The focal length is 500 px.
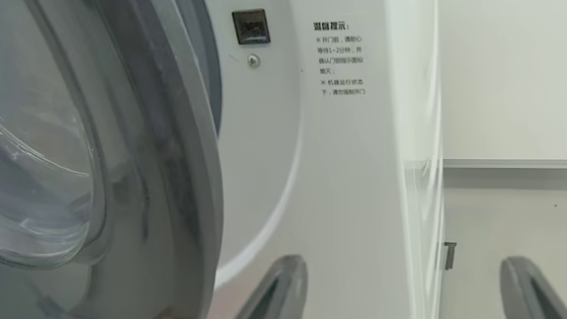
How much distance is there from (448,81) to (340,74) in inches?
25.70

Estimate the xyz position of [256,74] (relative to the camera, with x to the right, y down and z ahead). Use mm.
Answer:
(-16, -55, 346)

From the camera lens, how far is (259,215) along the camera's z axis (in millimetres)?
396

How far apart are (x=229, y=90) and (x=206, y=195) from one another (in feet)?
0.452

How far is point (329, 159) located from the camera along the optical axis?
1.110ft

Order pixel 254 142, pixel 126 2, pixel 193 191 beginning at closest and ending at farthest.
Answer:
pixel 126 2 → pixel 193 191 → pixel 254 142

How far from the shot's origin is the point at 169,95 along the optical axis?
21.2 centimetres

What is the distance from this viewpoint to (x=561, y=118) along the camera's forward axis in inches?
33.76

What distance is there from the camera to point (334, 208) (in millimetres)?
355

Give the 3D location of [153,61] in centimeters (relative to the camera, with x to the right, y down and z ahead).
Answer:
(-4.8, -3.6, 20.7)

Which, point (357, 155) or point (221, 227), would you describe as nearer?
point (221, 227)

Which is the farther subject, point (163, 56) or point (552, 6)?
point (552, 6)

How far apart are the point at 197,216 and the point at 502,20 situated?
75.4cm

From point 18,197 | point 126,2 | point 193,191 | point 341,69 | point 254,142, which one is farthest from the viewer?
point 18,197

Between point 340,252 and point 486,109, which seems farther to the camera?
point 486,109

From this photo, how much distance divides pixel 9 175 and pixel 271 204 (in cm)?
23.9

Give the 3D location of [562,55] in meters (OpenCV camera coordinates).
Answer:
(0.474, -0.184, 0.807)

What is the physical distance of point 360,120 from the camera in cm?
31.8

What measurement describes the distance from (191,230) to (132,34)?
9.1cm

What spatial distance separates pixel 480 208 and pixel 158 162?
819mm

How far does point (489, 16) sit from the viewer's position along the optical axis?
823mm

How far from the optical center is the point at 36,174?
46.6cm

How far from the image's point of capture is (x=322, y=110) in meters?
0.324
